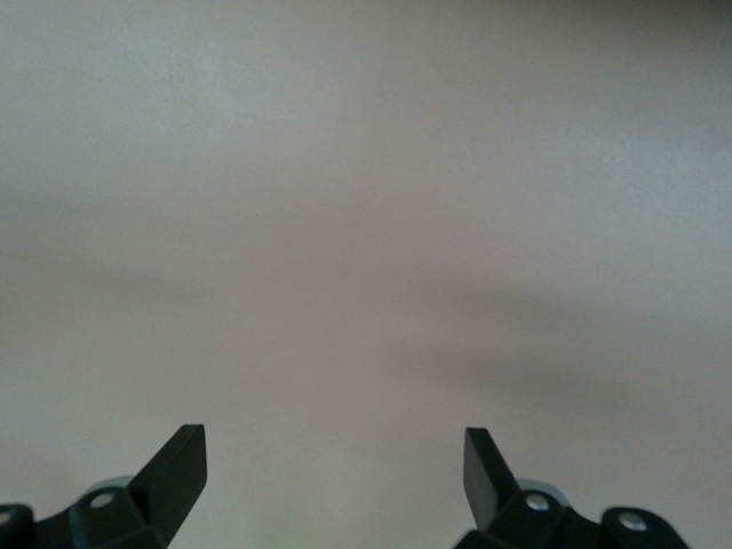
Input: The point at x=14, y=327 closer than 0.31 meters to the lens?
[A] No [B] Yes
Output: [A] No
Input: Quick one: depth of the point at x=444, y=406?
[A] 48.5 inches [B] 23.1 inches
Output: [B] 23.1 inches
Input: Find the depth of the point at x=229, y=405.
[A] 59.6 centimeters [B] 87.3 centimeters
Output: [A] 59.6 centimeters
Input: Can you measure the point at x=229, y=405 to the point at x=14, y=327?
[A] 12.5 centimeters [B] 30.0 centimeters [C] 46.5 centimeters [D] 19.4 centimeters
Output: [B] 30.0 centimeters
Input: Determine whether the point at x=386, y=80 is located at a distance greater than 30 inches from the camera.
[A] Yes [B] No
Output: [B] No
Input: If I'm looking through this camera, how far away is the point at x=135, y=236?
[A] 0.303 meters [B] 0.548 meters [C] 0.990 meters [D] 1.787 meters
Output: [B] 0.548 meters
